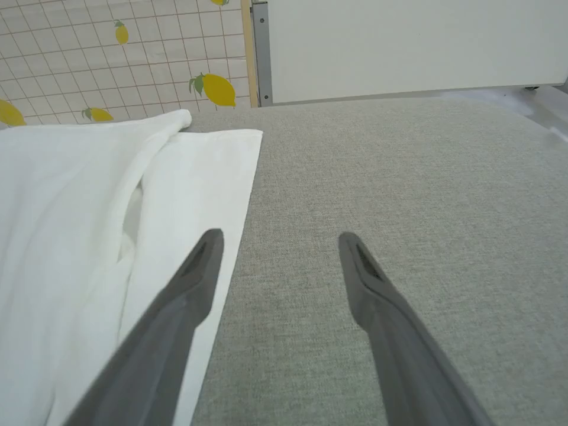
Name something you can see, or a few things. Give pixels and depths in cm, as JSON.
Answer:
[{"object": "lemon-patterned panel", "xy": [68, 60], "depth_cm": 66.7}]

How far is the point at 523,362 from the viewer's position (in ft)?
0.415

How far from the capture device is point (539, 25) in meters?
0.925

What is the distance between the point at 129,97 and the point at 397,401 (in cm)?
88.8

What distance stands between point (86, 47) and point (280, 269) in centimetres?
81.9

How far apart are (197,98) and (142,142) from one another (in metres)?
0.620

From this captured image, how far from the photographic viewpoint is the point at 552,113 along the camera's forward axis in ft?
3.613

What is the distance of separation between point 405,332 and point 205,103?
82.5 cm

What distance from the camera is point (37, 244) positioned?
0.496ft

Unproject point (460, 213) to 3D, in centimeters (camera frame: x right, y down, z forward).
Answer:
(11.5, 0.1, 19.4)

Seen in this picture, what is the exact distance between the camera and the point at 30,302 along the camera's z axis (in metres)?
0.126

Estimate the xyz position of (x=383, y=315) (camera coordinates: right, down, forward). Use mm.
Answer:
(25, 26, 75)

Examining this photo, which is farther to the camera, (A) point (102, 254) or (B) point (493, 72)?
(B) point (493, 72)

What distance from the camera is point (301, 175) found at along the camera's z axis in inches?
8.12

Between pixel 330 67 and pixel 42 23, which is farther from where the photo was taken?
pixel 330 67

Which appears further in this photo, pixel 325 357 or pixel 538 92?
pixel 538 92

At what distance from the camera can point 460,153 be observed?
250 millimetres

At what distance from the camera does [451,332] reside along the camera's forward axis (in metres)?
0.135
